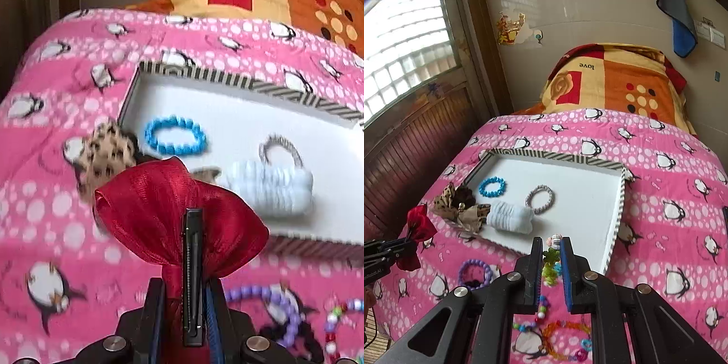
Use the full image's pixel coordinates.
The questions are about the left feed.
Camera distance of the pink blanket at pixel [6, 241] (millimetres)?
199 mm
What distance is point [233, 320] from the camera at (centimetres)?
8.7 cm
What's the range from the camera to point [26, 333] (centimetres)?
16.0 cm
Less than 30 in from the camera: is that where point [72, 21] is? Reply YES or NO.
YES
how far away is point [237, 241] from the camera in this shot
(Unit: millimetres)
120 mm
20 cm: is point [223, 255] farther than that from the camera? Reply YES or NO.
NO
